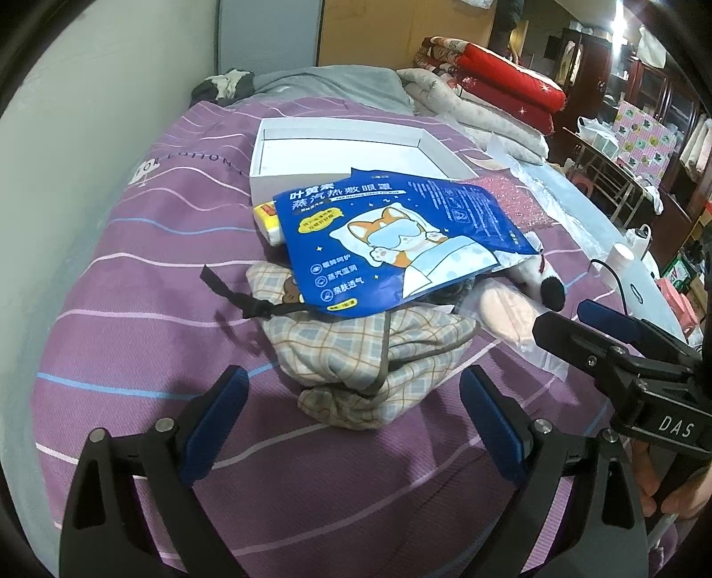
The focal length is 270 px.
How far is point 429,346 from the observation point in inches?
4.63

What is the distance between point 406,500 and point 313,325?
0.085 m

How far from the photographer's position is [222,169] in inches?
9.51

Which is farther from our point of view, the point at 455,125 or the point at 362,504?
the point at 455,125

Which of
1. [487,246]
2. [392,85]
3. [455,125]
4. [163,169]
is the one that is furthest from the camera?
[392,85]

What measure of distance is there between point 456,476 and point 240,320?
0.137 m

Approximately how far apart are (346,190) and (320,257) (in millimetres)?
65

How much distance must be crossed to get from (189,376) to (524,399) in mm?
177

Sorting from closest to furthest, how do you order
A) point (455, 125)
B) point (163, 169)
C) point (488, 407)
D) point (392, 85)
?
point (488, 407)
point (163, 169)
point (455, 125)
point (392, 85)

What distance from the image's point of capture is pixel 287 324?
0.114 meters

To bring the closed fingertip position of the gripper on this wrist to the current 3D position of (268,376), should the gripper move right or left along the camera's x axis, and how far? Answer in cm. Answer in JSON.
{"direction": "left", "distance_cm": 4.3}

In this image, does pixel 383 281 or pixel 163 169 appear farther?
pixel 163 169

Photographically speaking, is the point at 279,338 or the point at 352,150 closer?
the point at 279,338

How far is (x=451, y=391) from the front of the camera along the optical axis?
0.409 feet

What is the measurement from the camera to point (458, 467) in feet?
0.314

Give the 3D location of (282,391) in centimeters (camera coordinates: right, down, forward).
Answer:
(-3.5, 4.8, 12.7)

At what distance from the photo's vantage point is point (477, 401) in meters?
0.088

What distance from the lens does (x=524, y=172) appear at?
0.583 m

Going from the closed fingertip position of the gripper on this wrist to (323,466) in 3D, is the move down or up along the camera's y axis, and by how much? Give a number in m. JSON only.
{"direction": "down", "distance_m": 0.037}

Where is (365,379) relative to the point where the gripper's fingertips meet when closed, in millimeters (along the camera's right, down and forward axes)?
(5, -3, -33)

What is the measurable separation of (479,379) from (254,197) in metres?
0.230

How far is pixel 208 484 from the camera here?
0.085 metres

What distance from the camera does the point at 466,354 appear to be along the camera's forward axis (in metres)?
0.145

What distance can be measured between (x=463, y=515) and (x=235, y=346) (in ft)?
0.460

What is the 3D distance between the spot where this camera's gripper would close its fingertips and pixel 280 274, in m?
0.058

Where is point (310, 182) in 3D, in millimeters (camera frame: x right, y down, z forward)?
(-39, -102, 234)

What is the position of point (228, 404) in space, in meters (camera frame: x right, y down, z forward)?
(-0.045, 0.040, 0.086)
